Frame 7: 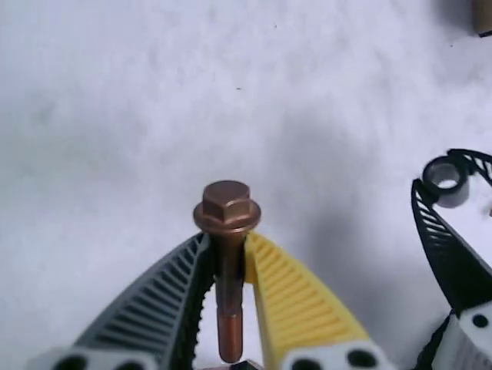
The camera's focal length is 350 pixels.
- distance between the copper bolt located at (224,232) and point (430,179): 5 in.
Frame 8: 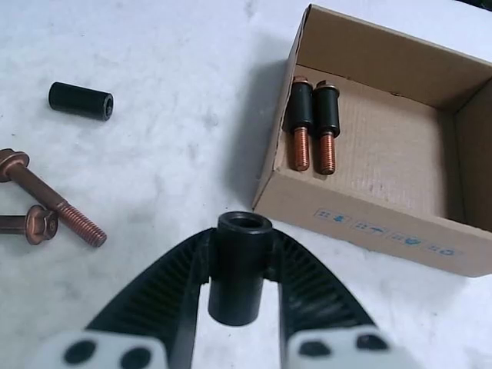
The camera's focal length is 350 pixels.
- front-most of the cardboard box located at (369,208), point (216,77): The cardboard box located at (369,208).
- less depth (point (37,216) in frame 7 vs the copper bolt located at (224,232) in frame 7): The copper bolt located at (224,232) in frame 7.
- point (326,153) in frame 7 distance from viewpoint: 9 in.
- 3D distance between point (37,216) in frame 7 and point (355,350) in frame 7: 9 in.
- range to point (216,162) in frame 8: 9 in.
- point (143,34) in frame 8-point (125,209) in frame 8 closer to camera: Point (125,209) in frame 8.
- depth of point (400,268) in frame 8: 9 in.
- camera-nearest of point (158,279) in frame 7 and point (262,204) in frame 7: Point (158,279) in frame 7.
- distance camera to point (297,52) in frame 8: 9 in.
